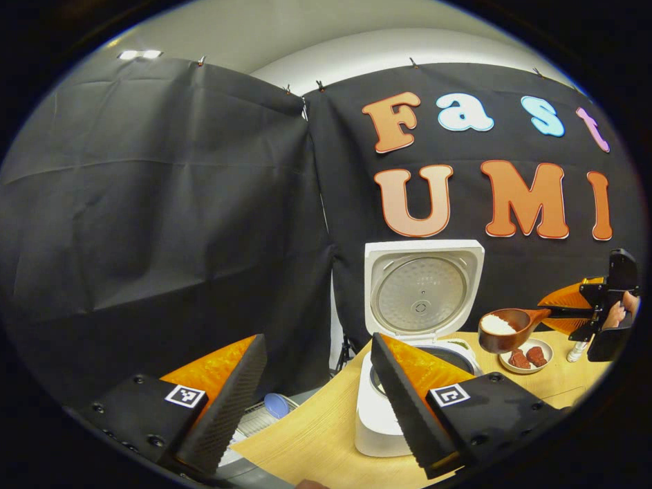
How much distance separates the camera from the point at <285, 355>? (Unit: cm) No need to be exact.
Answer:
85 centimetres
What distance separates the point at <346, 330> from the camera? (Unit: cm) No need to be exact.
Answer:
117 centimetres
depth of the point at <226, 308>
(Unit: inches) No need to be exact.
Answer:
24 inches
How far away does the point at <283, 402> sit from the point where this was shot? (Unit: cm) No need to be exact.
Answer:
83 centimetres
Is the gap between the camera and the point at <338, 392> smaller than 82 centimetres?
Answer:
yes
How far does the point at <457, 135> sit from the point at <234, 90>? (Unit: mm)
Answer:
947 millimetres
